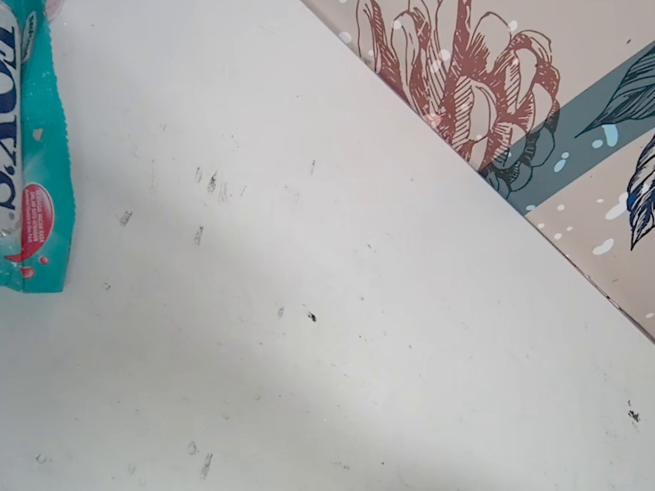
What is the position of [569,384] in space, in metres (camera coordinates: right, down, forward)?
(0.244, 0.133, 0.482)

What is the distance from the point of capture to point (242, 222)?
0.30m

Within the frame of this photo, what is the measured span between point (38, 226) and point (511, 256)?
1.419 ft

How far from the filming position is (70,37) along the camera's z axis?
28.1cm

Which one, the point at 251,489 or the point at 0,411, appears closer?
the point at 0,411

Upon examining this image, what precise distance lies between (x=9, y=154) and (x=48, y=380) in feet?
0.29

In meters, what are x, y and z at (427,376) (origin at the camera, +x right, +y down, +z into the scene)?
(0.074, 0.092, 0.354)

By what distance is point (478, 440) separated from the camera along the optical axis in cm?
36.1

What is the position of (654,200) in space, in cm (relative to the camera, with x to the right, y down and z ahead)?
(37.8, -4.6, 57.5)

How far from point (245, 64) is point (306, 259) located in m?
0.14

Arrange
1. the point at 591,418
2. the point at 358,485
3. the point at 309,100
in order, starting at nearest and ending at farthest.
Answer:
the point at 358,485 → the point at 309,100 → the point at 591,418

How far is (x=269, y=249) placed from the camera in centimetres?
30.8

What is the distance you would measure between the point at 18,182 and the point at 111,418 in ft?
0.33

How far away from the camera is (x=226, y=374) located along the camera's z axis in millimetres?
255

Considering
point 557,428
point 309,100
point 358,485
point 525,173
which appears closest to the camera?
point 358,485

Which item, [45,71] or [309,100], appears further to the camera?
[309,100]

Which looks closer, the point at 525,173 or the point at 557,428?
the point at 557,428

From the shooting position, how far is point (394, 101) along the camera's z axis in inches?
18.77

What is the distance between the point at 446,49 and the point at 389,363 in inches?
12.02

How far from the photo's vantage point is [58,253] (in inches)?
8.29

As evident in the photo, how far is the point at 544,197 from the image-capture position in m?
0.59

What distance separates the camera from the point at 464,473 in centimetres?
33.7

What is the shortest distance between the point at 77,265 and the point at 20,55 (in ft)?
0.28
